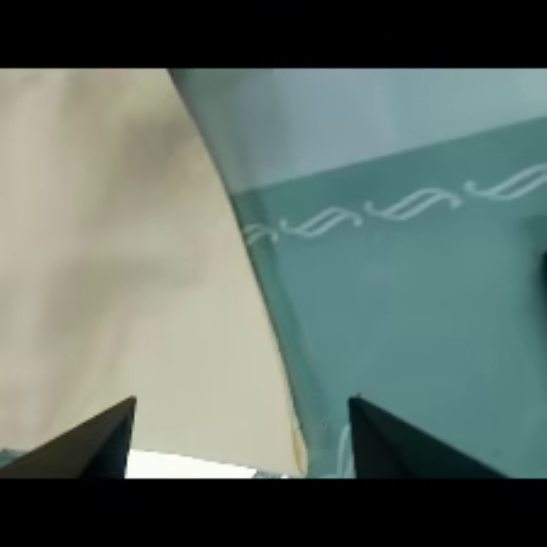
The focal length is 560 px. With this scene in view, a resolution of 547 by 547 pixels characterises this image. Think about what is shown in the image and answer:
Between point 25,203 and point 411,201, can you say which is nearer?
point 411,201

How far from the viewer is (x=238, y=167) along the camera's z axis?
0.784ft

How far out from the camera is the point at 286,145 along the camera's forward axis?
22.5cm

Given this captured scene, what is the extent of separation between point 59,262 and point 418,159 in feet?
0.59

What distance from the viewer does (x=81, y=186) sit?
27.9 cm

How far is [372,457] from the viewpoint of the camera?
0.17 meters

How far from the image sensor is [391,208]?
21.3 centimetres

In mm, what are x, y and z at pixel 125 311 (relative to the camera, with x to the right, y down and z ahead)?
(-56, 4, 281)

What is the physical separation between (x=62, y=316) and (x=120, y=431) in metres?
0.13

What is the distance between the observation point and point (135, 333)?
0.922 feet

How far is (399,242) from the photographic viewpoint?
0.22m

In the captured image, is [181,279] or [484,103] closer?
[484,103]

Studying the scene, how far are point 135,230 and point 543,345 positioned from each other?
18.1 cm

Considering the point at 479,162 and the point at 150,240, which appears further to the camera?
the point at 150,240

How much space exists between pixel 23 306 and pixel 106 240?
6.0 cm

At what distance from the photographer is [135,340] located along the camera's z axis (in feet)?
0.92

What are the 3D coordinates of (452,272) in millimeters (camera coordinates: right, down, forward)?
(81, -12, 210)

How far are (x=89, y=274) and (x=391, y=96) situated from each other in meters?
0.17

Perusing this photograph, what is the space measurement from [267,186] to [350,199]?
36 millimetres

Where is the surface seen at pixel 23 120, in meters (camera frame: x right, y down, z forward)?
(-0.107, -0.092, 0.281)

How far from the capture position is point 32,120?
0.918ft
